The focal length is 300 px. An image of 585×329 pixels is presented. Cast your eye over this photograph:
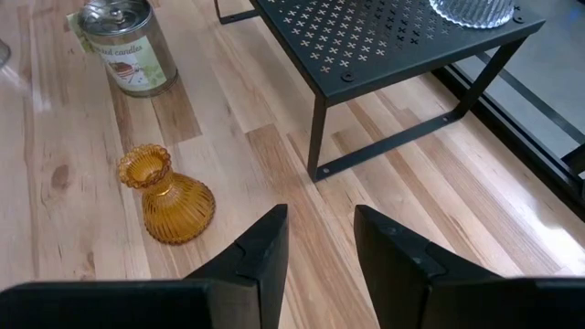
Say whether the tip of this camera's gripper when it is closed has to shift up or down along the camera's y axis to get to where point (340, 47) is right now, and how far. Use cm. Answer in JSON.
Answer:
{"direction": "up", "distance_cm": 10.7}

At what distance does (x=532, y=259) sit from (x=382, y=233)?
29.0 centimetres

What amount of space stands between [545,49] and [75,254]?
2298 mm

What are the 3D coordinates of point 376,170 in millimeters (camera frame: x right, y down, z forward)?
(85, 5, 324)

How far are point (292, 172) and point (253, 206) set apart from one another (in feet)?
0.181

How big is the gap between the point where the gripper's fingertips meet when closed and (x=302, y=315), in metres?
0.176

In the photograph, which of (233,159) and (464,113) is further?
(464,113)

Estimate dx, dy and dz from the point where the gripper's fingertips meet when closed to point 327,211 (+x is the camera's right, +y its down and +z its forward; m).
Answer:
(0.019, 0.027, 0.188)

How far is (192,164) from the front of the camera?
1.054 feet

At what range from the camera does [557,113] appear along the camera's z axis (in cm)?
144.6

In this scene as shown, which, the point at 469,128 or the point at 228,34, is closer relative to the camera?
the point at 469,128

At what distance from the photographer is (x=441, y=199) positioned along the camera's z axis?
0.307m

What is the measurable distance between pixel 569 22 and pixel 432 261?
2619mm

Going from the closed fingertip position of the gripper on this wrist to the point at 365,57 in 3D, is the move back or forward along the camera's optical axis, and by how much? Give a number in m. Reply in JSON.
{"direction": "forward", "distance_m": 0.109}

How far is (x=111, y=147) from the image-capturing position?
0.330 metres

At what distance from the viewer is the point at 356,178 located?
0.318 metres

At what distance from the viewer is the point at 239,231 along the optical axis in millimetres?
284

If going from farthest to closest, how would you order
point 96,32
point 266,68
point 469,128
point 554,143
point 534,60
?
point 534,60, point 554,143, point 266,68, point 469,128, point 96,32

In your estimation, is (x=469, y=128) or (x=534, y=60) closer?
(x=469, y=128)

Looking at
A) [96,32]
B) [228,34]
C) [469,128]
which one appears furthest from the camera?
[228,34]

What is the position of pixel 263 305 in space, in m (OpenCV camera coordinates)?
(-0.007, 0.030, 0.063)

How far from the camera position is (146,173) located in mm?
221

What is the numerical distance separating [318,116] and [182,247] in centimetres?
17.4

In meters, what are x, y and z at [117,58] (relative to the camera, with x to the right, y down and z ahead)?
(-0.196, -0.117, 0.318)

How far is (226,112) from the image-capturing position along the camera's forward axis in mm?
360

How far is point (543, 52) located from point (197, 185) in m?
2.169

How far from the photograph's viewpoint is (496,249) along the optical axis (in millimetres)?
282
